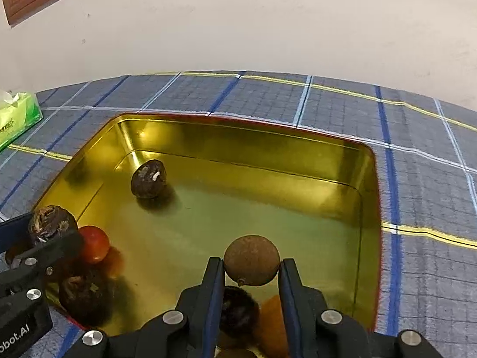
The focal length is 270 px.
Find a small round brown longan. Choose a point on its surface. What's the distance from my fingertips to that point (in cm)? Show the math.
Where the fingertips would meet: pixel (252, 272), depth ≈ 12.9 cm
Small round brown longan: pixel (250, 259), depth ≈ 11.1 cm
Ahead = object depth - fingertip depth = 11.1 - 12.9 = -1.8 cm
Right of the fingertips ≈ -0.1 cm
Down from the fingertips ≈ -1.1 cm
Total distance = √(ahead² + right² + down²) = √((-1.8)² + (-0.1)² + (-1.1)²) = 2.1 cm
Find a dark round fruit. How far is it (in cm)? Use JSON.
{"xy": [148, 180], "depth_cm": 20.7}
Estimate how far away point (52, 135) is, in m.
0.315
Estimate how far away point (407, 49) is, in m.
0.384
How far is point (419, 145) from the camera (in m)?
0.260
